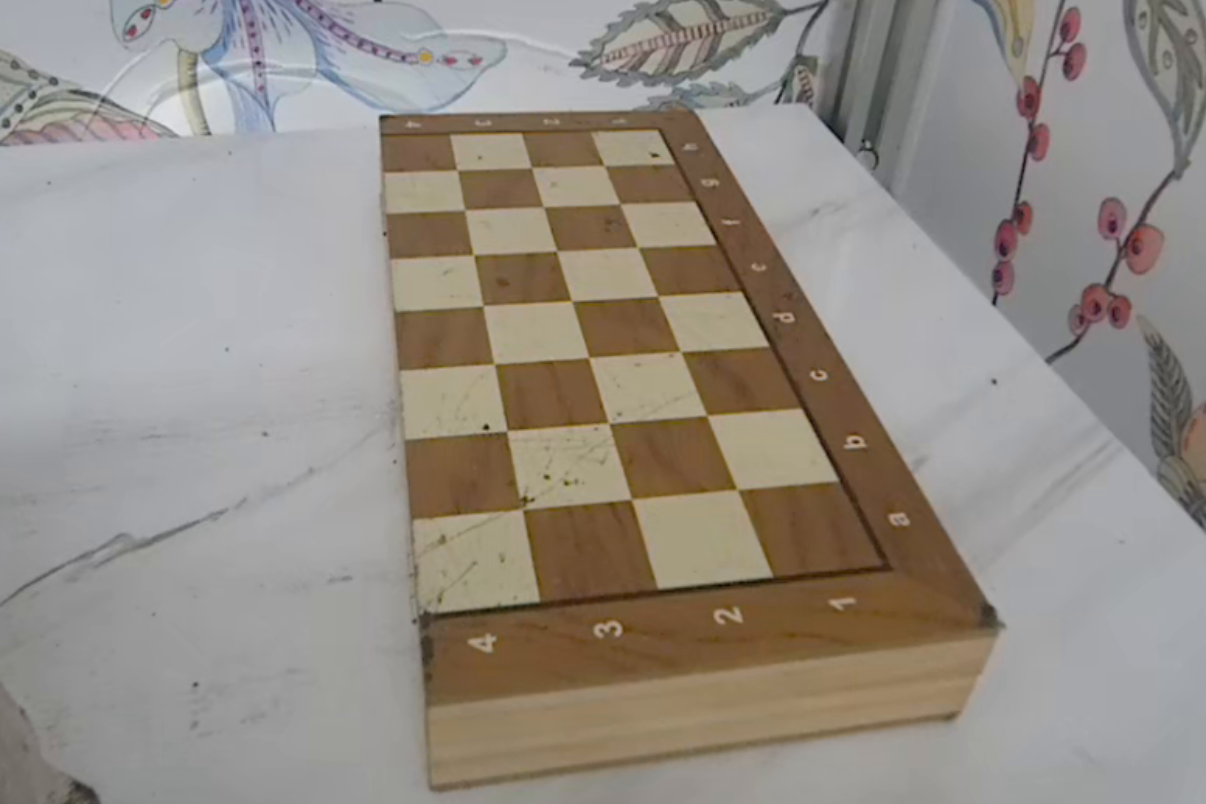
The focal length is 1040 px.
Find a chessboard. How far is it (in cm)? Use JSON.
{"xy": [686, 568], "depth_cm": 22.8}
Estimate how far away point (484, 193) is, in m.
0.346
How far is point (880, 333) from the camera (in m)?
0.355
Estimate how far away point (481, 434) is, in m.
0.255
